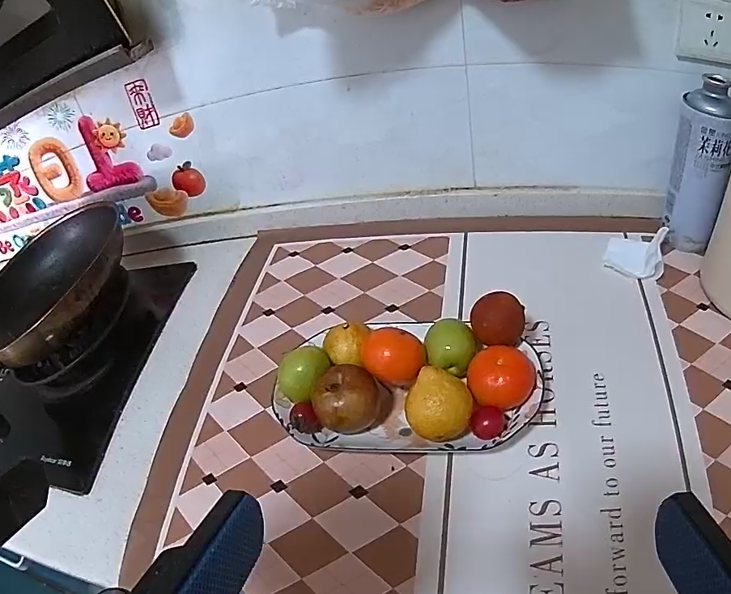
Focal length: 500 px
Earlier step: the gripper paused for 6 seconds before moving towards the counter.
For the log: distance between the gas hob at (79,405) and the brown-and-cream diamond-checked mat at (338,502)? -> They're about 0.422 meters apart.
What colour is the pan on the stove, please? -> Black
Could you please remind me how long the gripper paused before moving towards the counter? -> The gripper paused for 6 seconds.
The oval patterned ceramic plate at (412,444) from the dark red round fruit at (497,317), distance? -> I get 0.147 meters.
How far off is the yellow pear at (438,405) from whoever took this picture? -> It's 0.423 meters away.
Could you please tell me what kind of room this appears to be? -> A kitchen
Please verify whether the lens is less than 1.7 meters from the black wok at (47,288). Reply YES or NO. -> YES
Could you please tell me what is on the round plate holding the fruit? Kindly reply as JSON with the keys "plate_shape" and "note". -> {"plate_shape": "elongated with rounded ends", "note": "The plate is not round; it is a long platter holding assorted fruit."}
